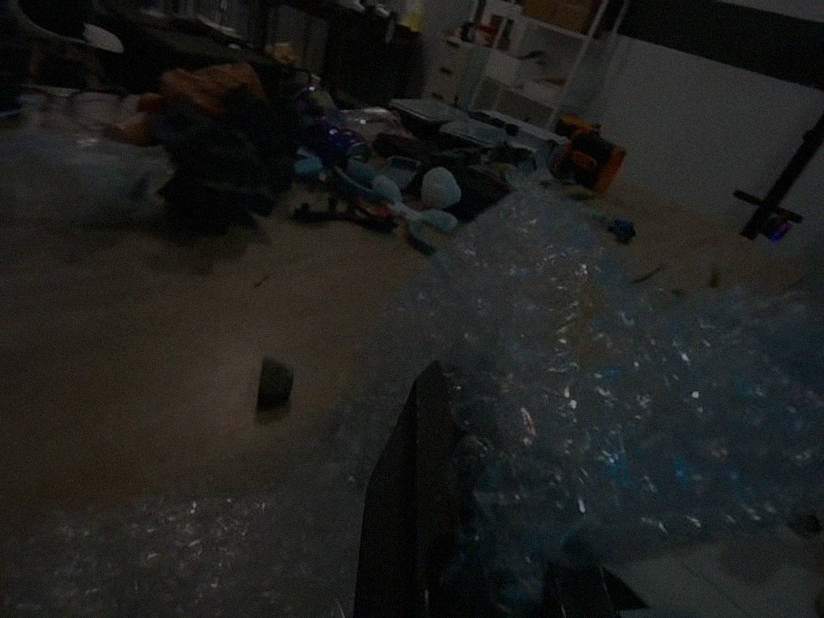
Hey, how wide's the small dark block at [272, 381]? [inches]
The physical width of the small dark block at [272, 381] comes out to 0.7 inches.

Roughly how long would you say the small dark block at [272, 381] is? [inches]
Physically, the small dark block at [272, 381] is about 1.0 inches in length.

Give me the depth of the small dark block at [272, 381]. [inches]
The scene depth at the small dark block at [272, 381] is 11.2 inches.

